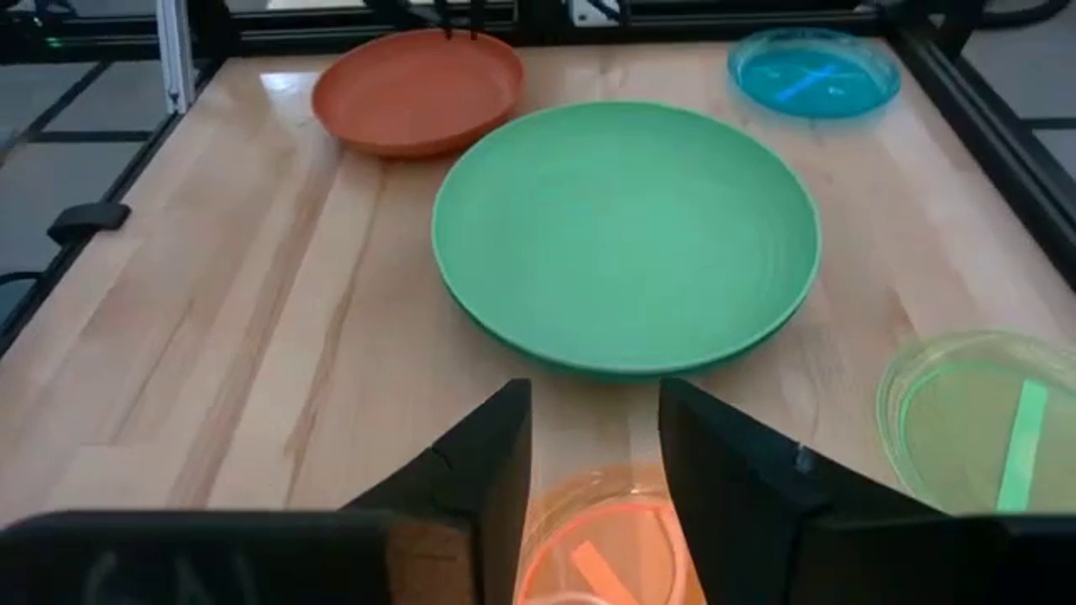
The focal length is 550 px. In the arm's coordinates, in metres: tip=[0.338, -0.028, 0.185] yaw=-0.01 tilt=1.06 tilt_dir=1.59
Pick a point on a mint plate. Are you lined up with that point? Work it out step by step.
Mint plate: pixel (626, 234)
Where the gripper would land if lowered vertically: below the image
Gap right in the image ≈ 0.042 m
Gap up in the image ≈ 0.235 m
Image right, in the arm's axes = (cos(yaw), sin(yaw)) = (cos(-0.01), sin(-0.01)) = (1.000, -0.010)
Image up, in the arm's axes = (-sin(yaw), cos(yaw)) = (0.010, 1.000)
Move = gap right × image right + gap up × image up = 0.042 × (1.000, -0.010) + 0.235 × (0.010, 1.000) = (0.044, 0.235) m
New position = tip + move = (0.338, -0.028) + (0.044, 0.235) = (0.382, 0.207) m
Distance to move = √(0.044² + 0.235²) = 0.239 m
Lined up (within 0.02 m)? 0.239 ≥ 0.02, so no
